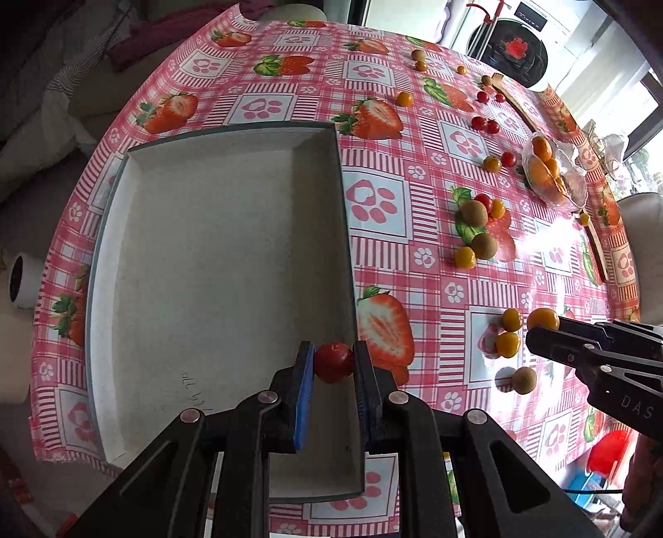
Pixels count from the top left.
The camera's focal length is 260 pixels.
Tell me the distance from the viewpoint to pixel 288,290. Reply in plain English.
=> 18.6 cm from the camera.
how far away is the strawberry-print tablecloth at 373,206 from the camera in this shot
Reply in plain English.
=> 21.6 cm.
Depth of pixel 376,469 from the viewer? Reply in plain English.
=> Around 16.1 cm.
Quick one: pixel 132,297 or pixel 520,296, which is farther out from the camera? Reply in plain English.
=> Pixel 520,296.
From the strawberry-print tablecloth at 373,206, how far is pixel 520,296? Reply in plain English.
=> About 17.7 cm apart.
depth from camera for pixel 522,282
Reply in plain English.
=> Somewhere near 21.7 cm.
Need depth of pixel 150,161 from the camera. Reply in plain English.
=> Depth: 18.8 cm.
